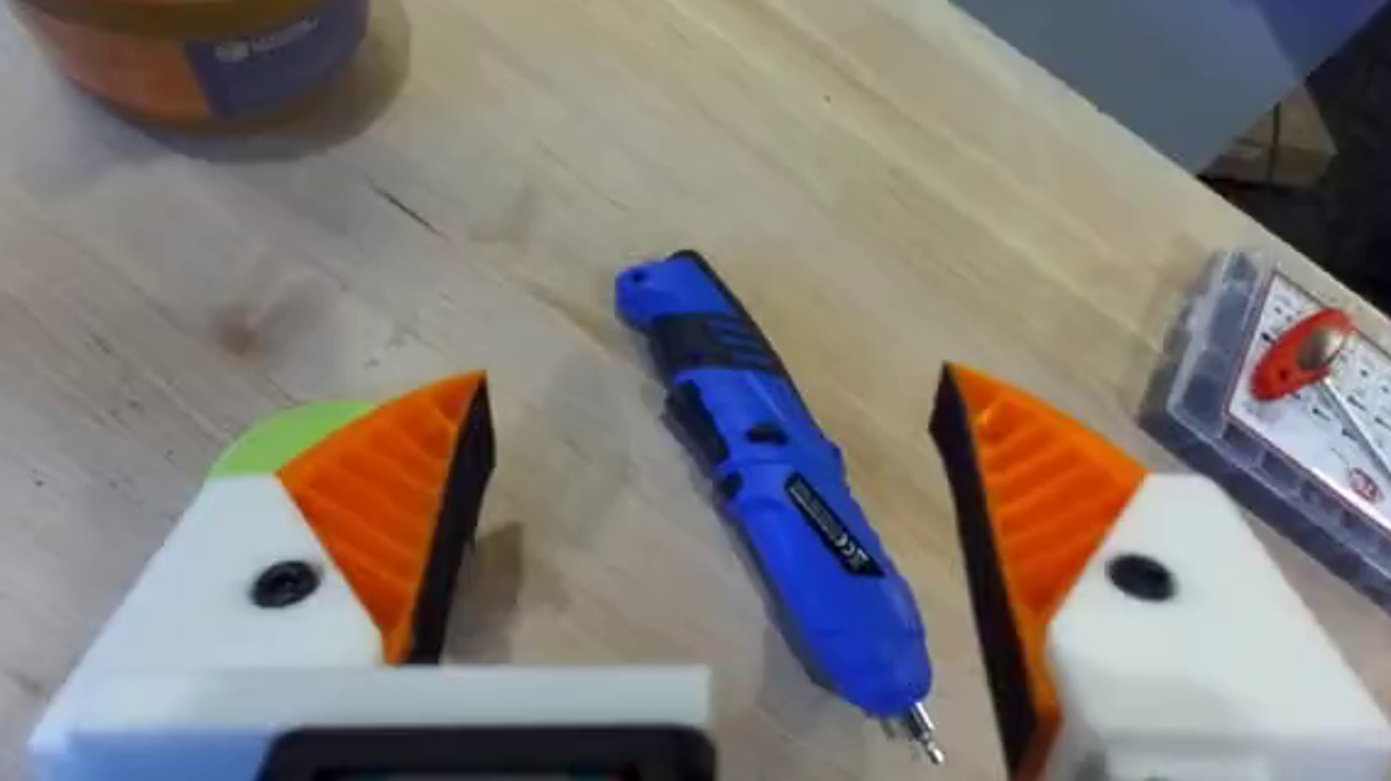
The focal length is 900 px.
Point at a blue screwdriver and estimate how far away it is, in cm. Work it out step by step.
Position in the image: (843, 601)
Edges: (746, 535), (846, 482)
Size in the image = √((846 − 746)² + (535 − 482)²) = 113 px
Actual size ≈ 4.5 cm
Distance = focal length × actual size ÷ size in the image = 900 × 4.5 ÷ 113 = 35.8 cm
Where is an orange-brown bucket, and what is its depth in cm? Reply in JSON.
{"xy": [194, 59], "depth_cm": 31.7}
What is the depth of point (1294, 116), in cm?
171.6
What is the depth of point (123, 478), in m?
0.321
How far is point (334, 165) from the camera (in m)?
0.389
